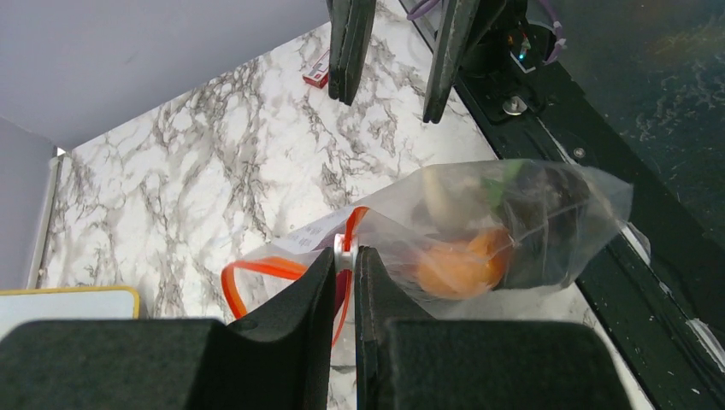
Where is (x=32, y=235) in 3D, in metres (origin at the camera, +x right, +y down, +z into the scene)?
(-0.586, 0.045, 0.645)

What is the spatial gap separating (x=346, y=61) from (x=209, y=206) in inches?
19.41

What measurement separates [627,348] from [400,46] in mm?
487

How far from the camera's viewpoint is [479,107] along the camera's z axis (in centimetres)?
48.3

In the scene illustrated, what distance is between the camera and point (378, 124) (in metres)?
0.521

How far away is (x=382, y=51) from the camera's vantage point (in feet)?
1.911

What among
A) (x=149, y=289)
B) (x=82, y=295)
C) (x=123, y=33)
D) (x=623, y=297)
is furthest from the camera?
(x=123, y=33)

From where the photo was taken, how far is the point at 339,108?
557 mm

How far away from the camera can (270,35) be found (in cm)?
69.2

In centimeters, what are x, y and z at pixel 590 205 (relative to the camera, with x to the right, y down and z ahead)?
(23.7, -0.5, 38.8)

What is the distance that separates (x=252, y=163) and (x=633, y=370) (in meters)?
0.515

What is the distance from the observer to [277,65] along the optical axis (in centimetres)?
64.5

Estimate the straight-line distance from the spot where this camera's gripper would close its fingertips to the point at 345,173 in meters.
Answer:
0.359

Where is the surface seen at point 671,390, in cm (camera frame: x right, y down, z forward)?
(25.5, 15.1, 30.6)

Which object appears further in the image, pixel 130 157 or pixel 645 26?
pixel 130 157

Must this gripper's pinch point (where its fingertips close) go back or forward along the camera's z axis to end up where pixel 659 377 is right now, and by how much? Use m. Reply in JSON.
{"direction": "forward", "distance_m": 0.162}

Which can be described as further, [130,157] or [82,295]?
[130,157]

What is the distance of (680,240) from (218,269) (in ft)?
1.705

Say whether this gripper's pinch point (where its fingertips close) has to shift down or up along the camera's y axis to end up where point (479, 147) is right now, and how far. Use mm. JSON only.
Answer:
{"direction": "up", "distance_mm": 96}

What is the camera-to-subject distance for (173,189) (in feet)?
1.921

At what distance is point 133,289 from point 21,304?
0.358ft

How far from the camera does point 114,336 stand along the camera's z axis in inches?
1.27

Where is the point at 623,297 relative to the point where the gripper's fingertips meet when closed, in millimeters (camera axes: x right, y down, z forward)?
(249, 64, 195)

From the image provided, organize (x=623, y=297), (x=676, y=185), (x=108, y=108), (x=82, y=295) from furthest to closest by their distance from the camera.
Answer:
(x=108, y=108) > (x=82, y=295) > (x=676, y=185) > (x=623, y=297)

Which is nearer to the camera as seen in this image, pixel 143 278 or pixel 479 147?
pixel 479 147

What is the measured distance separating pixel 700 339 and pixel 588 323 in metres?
0.084

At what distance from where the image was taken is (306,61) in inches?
24.62
